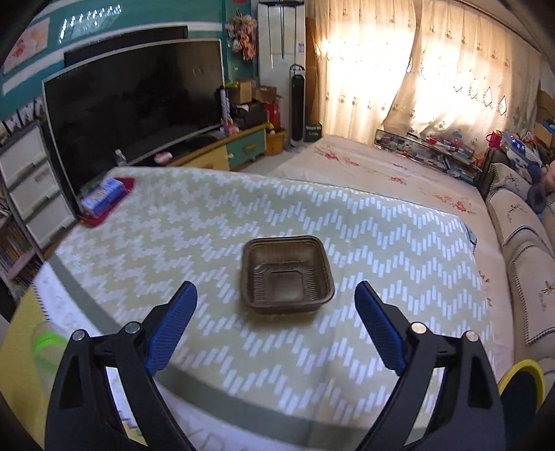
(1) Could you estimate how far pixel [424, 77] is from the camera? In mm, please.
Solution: About 1445 millimeters.
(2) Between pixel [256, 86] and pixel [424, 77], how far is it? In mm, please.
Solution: About 1846 millimeters.
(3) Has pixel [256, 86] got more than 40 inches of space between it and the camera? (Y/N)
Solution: Y.
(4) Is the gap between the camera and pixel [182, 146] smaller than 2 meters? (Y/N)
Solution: Y.
